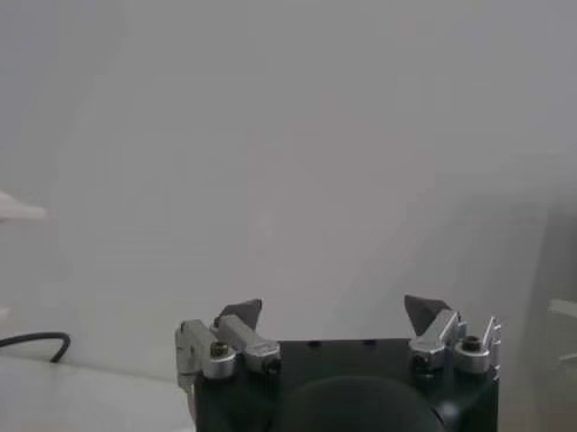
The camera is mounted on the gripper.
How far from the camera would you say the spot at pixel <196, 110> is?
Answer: 0.528 m
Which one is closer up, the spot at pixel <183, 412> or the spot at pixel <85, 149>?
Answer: The spot at pixel <183, 412>
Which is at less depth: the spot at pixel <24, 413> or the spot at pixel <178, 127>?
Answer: The spot at pixel <24, 413>
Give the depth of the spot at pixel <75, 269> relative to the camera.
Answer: 0.492 m
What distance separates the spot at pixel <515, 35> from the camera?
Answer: 0.598 m
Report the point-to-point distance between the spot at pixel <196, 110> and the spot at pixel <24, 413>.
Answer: 0.373 m
